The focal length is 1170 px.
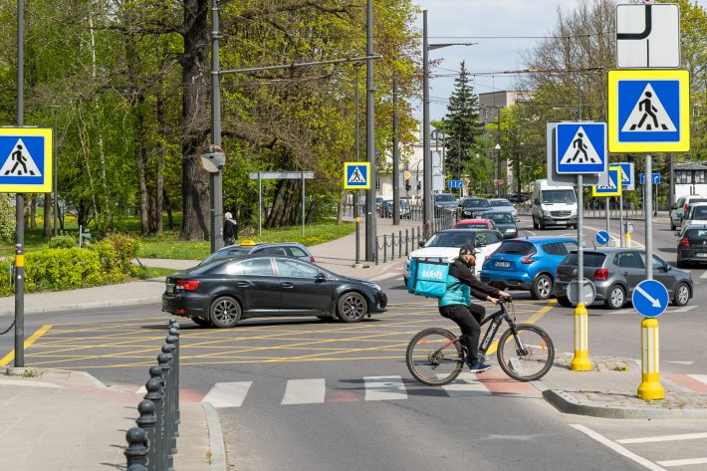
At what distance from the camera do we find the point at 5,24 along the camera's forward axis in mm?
58388

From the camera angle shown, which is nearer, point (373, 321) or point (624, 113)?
point (624, 113)

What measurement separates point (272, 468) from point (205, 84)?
121 feet

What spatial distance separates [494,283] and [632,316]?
541cm

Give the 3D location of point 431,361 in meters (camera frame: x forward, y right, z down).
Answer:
(14.64, 0.98, 1.58)

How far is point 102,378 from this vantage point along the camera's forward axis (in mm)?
16194

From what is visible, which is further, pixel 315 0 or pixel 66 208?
pixel 66 208

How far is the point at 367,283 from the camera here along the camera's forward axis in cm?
2415

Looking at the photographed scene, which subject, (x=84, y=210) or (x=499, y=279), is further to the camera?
(x=84, y=210)

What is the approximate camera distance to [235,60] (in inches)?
1993

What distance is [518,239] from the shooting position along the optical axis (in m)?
30.1

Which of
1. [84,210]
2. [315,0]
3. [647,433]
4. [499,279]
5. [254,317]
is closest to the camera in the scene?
[647,433]

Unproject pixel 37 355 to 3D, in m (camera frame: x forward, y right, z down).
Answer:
(18.75, -5.02, 1.91)

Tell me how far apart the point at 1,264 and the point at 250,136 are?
647 inches

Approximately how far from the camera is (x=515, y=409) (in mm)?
12904

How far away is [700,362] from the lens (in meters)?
17.5

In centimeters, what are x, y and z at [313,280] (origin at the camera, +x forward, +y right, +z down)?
(2349, -81, 90)

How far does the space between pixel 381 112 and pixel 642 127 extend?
52.6 meters

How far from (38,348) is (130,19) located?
88.0 feet

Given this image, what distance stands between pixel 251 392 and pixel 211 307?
8374 mm

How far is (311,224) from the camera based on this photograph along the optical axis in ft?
221

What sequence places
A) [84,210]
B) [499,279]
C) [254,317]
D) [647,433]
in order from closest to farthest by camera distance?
[647,433] < [254,317] < [499,279] < [84,210]

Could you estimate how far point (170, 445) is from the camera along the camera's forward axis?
9801mm
